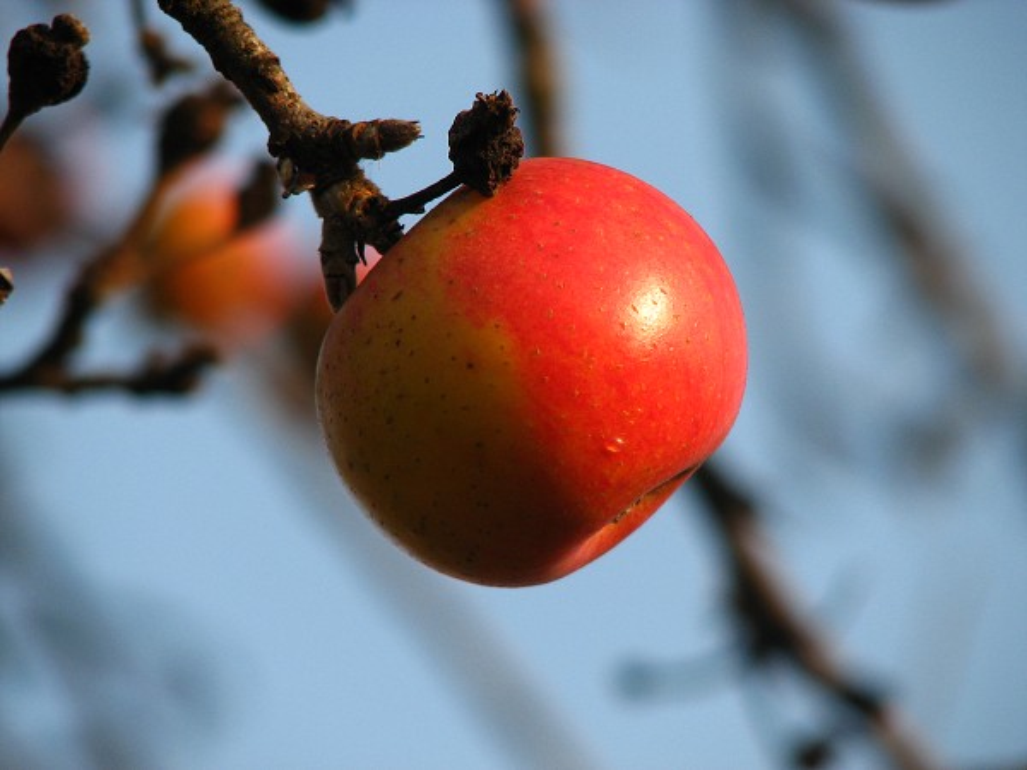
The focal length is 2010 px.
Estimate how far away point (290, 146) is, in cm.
27.7
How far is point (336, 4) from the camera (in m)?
0.346
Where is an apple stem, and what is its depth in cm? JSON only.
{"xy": [421, 197], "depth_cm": 29.0}
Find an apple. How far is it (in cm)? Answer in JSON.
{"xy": [533, 373], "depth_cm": 28.1}
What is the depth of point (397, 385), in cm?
28.2
